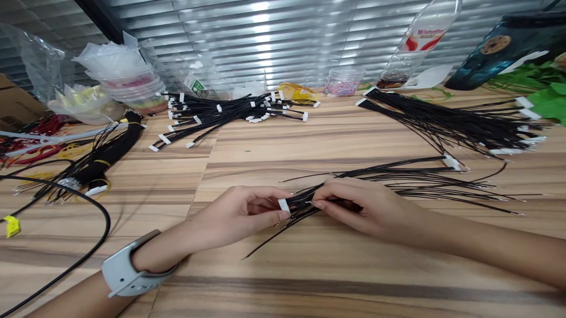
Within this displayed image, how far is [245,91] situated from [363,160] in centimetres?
37.8

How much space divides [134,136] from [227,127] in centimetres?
22.3

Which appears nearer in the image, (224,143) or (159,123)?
(224,143)

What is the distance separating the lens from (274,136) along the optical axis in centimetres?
30.6

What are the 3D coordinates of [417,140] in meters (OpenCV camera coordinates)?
(0.232, -0.044, 0.295)

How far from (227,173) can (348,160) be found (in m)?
0.20

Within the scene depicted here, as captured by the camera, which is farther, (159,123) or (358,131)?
(159,123)

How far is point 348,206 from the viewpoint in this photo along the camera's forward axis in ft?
0.59

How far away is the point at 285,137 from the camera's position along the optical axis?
304 millimetres

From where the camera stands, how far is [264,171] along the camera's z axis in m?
0.24

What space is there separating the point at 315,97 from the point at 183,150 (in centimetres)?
34.9

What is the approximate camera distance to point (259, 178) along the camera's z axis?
0.771ft

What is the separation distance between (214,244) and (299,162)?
181 millimetres

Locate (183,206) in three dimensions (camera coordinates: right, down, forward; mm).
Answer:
(-144, 91, 202)

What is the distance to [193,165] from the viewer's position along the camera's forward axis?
25.6cm

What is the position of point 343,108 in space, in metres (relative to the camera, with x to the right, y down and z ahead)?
(0.142, -0.161, 0.375)

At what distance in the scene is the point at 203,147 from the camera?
28.8 centimetres

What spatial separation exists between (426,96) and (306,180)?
1.363 ft

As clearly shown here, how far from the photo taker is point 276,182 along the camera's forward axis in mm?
229

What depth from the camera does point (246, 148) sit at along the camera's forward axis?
0.28 m

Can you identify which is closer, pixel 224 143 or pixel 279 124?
pixel 224 143
